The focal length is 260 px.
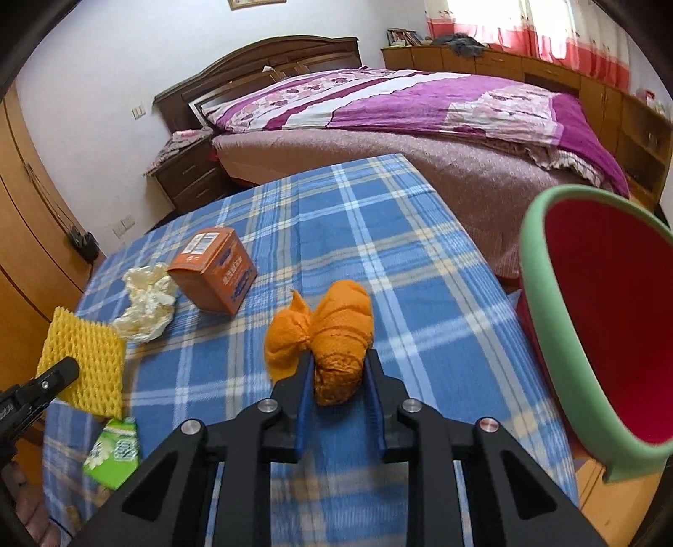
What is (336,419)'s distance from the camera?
122 millimetres

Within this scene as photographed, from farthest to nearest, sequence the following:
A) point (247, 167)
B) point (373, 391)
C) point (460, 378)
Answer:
point (247, 167) > point (460, 378) > point (373, 391)

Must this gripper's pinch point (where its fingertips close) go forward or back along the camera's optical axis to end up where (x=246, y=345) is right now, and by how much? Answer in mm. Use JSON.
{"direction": "forward", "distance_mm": 35}

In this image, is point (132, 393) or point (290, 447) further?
point (132, 393)

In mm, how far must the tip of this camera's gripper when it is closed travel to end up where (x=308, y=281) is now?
76

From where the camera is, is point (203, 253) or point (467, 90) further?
point (467, 90)

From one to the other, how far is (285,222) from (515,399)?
237 mm

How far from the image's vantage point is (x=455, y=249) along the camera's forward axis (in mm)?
175

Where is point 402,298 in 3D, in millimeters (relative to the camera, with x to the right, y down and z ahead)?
(41, 4, 160)

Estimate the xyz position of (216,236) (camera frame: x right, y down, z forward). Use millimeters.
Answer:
(-86, -40, 167)

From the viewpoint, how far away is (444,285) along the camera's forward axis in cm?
15.9

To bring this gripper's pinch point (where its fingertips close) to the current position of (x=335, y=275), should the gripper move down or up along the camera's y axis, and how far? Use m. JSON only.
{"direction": "up", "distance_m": 0.048}

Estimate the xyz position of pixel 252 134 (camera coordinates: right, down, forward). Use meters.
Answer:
(-0.422, -0.786, 1.061)

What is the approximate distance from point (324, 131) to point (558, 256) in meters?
0.812

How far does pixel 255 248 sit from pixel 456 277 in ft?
0.567

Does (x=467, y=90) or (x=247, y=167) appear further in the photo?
(x=247, y=167)

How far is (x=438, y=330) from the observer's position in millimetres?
140

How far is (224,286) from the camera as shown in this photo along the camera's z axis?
0.168m

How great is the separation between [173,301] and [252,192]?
0.191 m

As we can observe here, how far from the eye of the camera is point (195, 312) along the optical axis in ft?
0.643

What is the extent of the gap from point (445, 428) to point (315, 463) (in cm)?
7.7

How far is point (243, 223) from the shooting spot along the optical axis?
0.874 ft

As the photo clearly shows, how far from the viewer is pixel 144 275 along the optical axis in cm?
18.4

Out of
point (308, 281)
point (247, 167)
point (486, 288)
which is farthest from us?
point (247, 167)

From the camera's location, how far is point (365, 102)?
2.306 ft

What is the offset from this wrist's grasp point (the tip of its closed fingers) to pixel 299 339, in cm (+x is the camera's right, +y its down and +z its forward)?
(-1.9, -1.4, -0.9)

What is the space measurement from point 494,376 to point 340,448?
0.290 feet
